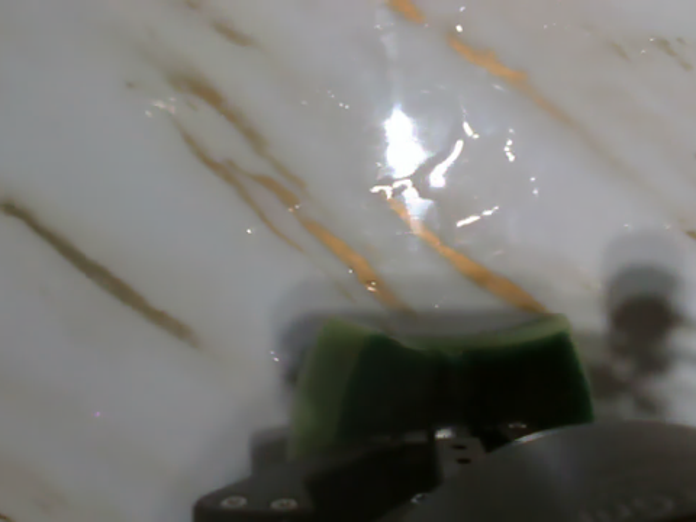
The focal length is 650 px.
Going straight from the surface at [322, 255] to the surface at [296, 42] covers 7.6 cm.
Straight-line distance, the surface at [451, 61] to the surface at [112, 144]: 12.4 cm.
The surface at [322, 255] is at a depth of 23.4 cm.
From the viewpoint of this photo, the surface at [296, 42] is 23.1 cm away.
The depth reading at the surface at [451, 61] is 22.9 cm.
